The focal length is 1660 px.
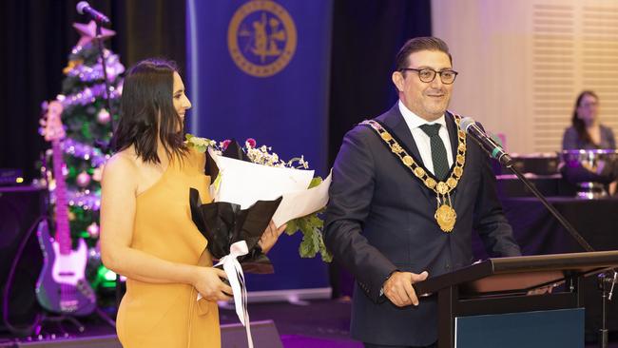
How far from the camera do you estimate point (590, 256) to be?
3893 mm

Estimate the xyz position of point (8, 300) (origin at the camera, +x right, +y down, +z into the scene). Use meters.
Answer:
(-1.92, 0.81, 10.56)

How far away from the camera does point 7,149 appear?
39.0ft

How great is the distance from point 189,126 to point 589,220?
371 cm

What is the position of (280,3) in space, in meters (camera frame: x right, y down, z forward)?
(-0.21, -1.26, 12.25)

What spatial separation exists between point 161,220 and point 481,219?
114cm

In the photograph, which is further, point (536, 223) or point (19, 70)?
point (19, 70)

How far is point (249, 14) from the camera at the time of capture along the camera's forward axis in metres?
12.1

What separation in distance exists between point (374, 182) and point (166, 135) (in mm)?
642

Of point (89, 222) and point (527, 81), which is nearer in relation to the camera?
point (89, 222)

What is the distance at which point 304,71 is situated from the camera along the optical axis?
40.7 feet

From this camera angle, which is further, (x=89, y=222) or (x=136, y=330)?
(x=89, y=222)

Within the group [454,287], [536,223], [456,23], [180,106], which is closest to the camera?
[454,287]

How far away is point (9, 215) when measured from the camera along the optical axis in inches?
415

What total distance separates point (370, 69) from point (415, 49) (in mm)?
8589

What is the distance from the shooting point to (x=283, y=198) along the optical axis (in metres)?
4.61

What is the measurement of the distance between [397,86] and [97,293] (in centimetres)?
641

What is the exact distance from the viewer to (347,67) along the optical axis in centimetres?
1344

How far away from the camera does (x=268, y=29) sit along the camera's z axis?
12235 mm

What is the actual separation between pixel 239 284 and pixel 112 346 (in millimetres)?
1420

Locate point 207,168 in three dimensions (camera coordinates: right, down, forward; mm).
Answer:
(-308, -16, 5040)

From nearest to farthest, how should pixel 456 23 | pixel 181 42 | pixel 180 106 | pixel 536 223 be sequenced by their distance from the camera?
pixel 180 106
pixel 536 223
pixel 181 42
pixel 456 23

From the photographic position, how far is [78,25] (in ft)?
35.0
